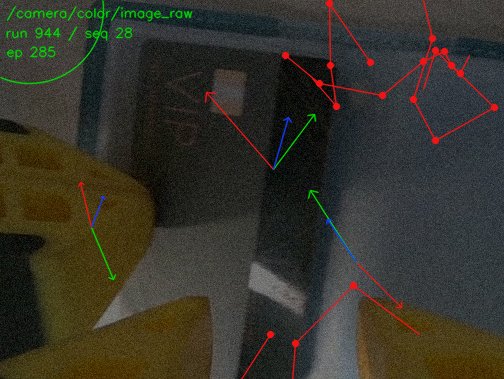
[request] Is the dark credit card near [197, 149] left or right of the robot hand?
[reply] left
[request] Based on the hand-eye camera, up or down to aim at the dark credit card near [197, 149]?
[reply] up
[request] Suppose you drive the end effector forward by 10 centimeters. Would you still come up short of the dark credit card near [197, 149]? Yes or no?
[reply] no
